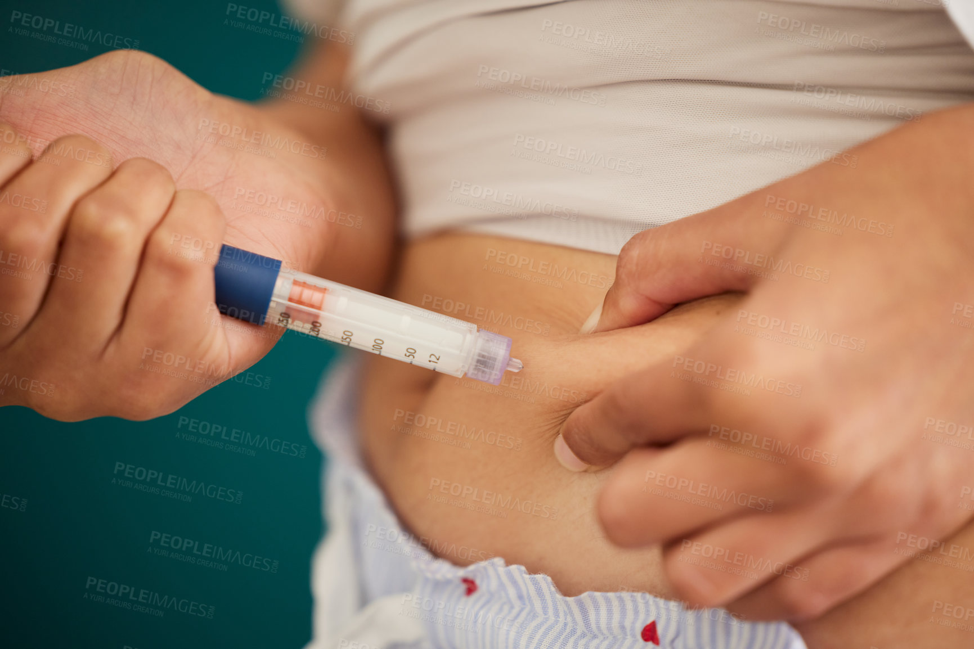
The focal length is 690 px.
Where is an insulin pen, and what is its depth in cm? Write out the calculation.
Location: (357, 318)
Endpoints: (213, 271), (520, 368)
Size in the image = √((520 - 213)² + (368 - 271)²) = 322 px
Real size ≈ 7.2 cm
Distance = focal length · real size / size in the image = 690 · 7.2 / 322 = 15.4 cm
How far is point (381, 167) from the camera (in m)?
0.231
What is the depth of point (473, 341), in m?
0.152
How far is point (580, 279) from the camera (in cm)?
16.4
